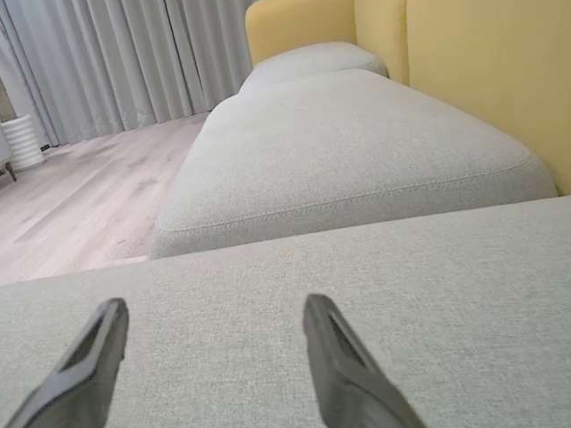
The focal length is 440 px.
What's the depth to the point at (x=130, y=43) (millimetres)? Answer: 3486 millimetres
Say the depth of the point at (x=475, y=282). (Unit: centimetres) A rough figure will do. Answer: 31 centimetres
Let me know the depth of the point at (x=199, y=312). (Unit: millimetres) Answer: 313 millimetres
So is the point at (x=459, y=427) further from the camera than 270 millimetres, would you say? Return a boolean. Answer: false
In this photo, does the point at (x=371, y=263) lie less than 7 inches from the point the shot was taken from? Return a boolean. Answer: false
